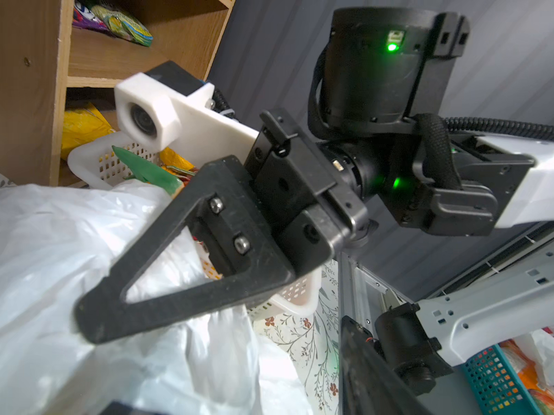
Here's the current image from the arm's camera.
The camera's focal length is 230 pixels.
### What's the camera depth reading for point (510,26)? (Unit: m)
0.42

### Guess how far point (380,118) is from the lens. (Unit: m)
0.13

### Give me the depth of point (293,79). (Unit: m)
0.51

### in the picture how much farther away point (513,280) is than point (170,377)
(Unit: m)
0.22

